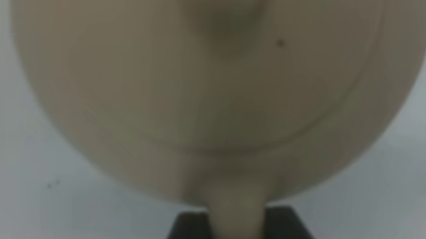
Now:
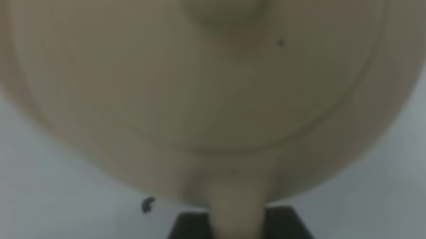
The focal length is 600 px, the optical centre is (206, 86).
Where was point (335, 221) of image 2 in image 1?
[337, 207]
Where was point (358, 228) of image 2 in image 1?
[353, 215]
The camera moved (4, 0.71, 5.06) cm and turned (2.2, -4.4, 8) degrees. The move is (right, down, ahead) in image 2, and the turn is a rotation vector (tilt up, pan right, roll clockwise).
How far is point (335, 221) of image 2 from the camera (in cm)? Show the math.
In image 1: (337, 207)
Lens distortion: small
Corrected for the turn = (337, 207) rotated by (-2.2, 4.4, -8) degrees = (405, 211)
Parallax in x = 405 - 335 = 70 px
Pixels from centre = 405 - 206 = 199 px
Depth = (focal length × move right - pixels from centre × move ahead) / parallax = (600 × 4 - 199 × 5.06) / 70 = (2400 - 1006.94) / 70 = 1393.06 / 70 = 19.9 cm
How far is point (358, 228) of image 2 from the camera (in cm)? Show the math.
In image 1: (353, 215)
Lens distortion: small
Corrected for the turn = (353, 215) rotated by (-2.2, 4.4, -8) degrees = (423, 217)
Parallax in x = 423 - 358 = 65 px
Pixels from centre = 423 - 206 = 217 px
Depth = (focal length × move right - pixels from centre × move ahead) / parallax = (600 × 4 - 217 × 5.06) / 65 = (2400 - 1098.02) / 65 = 1301.98 / 65 = 20.0 cm
